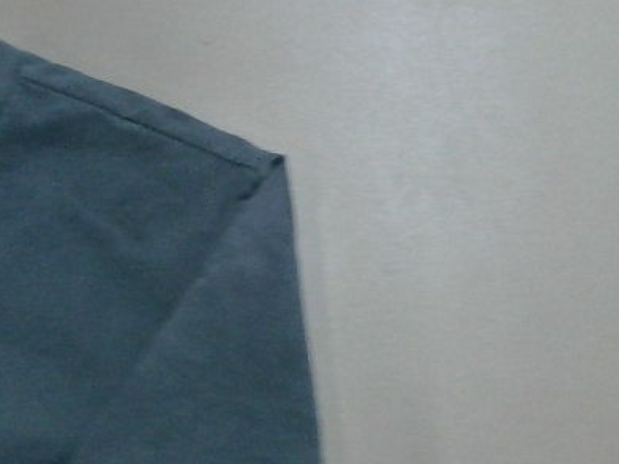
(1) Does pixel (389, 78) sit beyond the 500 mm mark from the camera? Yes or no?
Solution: no
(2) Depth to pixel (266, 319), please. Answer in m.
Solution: 0.309 m
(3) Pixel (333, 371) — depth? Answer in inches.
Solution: 12.1 in
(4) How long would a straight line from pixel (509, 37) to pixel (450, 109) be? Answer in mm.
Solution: 51 mm
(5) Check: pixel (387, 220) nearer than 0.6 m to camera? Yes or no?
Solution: yes
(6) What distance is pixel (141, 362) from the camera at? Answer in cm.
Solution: 29.9 cm
